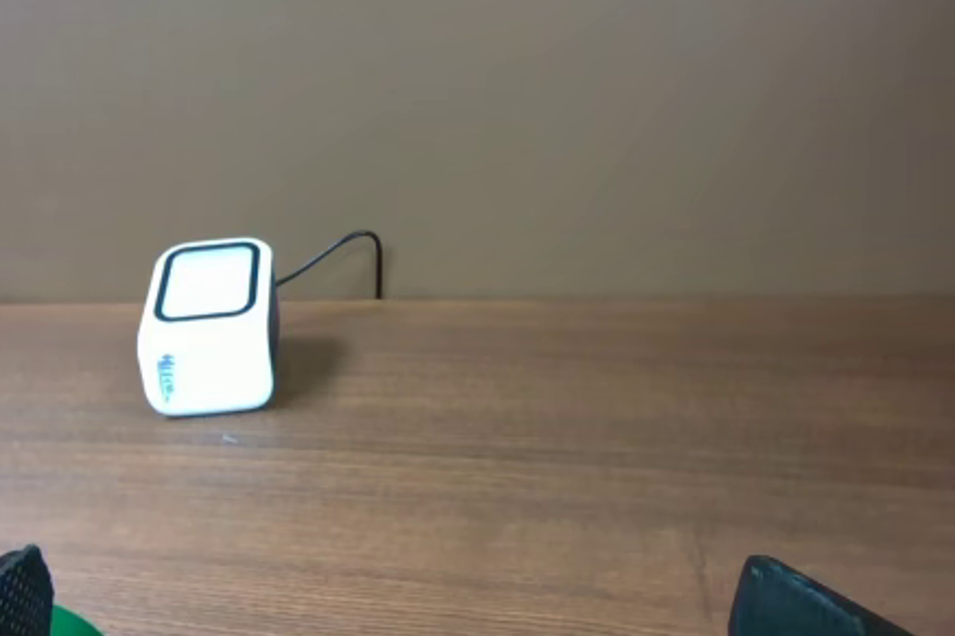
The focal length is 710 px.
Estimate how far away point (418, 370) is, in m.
0.528
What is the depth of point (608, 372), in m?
0.502
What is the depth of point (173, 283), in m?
0.516
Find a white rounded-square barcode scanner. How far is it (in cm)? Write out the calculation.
Position in the image: (206, 342)
Edge pixels: (140, 327), (276, 327)
Size in pixels = 276 − 140 = 136 px
Real size ≈ 9.3 cm
Depth = focal length × real size / size in pixels = 710 × 9.3 / 136 = 48.6 cm
